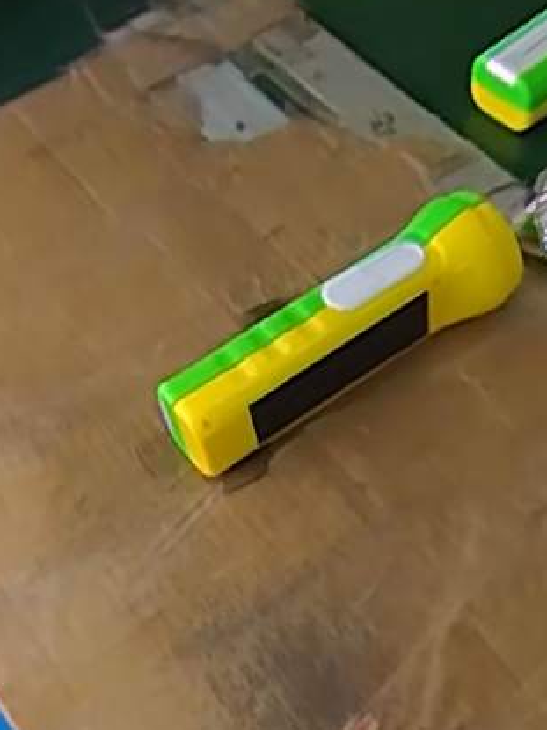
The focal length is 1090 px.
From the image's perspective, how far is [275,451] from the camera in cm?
46.2

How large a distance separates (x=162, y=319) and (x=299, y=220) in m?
0.091

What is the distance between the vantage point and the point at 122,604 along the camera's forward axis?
0.423 m

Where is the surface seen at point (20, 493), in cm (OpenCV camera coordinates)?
(-10.5, 5.4, 45.8)

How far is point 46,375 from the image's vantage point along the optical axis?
0.500 meters

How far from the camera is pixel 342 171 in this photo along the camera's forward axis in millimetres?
570

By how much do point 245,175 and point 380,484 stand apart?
0.195 m

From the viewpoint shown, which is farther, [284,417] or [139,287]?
[139,287]

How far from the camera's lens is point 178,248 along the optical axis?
1.772ft

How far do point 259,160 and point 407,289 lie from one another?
0.155 m

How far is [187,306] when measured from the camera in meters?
0.521

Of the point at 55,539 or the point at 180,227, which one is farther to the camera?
the point at 180,227

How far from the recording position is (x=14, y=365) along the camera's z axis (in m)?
0.509

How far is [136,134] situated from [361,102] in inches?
4.75

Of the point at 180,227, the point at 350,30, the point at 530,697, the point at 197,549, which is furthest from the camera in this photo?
the point at 350,30

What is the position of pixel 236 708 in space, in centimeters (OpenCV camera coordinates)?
(-1.4, 12.6, 38.9)

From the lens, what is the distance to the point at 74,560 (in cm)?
43.6

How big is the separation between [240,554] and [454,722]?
0.109m

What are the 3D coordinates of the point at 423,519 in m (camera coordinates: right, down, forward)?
(0.061, 0.063, 0.439)

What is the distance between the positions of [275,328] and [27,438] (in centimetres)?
11.8

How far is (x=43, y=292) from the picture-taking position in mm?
529

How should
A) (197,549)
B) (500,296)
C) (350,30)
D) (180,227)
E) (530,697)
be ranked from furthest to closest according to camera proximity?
1. (350,30)
2. (180,227)
3. (500,296)
4. (197,549)
5. (530,697)

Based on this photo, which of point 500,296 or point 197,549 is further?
point 500,296
